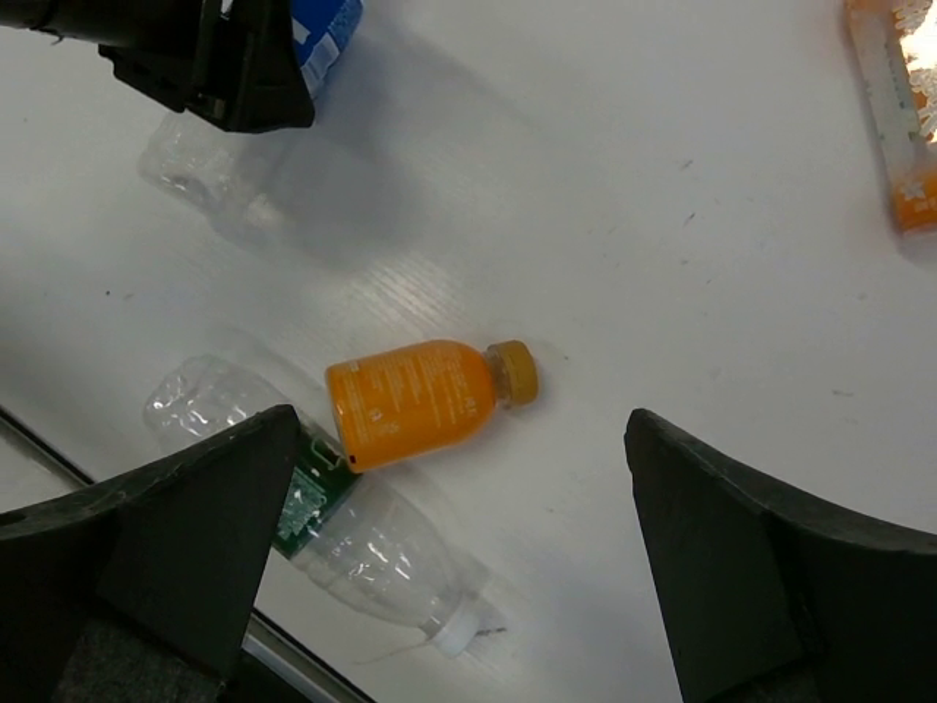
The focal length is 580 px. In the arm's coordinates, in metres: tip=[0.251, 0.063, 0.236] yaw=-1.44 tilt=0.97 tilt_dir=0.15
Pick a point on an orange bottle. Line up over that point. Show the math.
Orange bottle: pixel (417, 399)
Spot straight below the gripper: (480, 413)
Gap right in the picture ≈ -0.033 m
Gap up in the picture ≈ 0.007 m
Picture right, in the arm's axes = (cos(yaw), sin(yaw)) = (cos(-1.44), sin(-1.44)) = (0.130, -0.991)
Picture up, in the arm's axes = (-sin(yaw), cos(yaw)) = (0.991, 0.130)
Move = gap right · picture right + gap up · picture up = -0.033 · (0.130, -0.991) + 0.007 · (0.991, 0.130) = (0.003, 0.034) m
Goal = tip + move = (0.251, 0.063) + (0.003, 0.034) = (0.254, 0.097) m
Length of the move = √(0.003² + 0.034²) = 0.034 m
Lined up before the move (within 0.02 m)? 0.034 ≥ 0.02, so no
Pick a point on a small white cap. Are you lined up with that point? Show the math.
Small white cap: pixel (460, 630)
Spot straight below the gripper: (480, 413)
Gap right in the picture ≈ -0.011 m
Gap up in the picture ≈ -0.125 m
Picture right, in the arm's axes = (cos(yaw), sin(yaw)) = (cos(-1.44), sin(-1.44)) = (0.130, -0.991)
Picture up, in the arm's axes = (-sin(yaw), cos(yaw)) = (0.991, 0.130)
Move = gap right · picture right + gap up · picture up = -0.011 · (0.130, -0.991) + (-0.125) · (0.991, 0.130) = (-0.125, -0.005) m
Goal = tip + move = (0.251, 0.063) + (-0.125, -0.005) = (0.126, 0.058) m
Length of the move = √((-0.125)² + (-0.005)²) = 0.125 m
Lined up (within 0.02 m)? 0.125 ≥ 0.02, so no
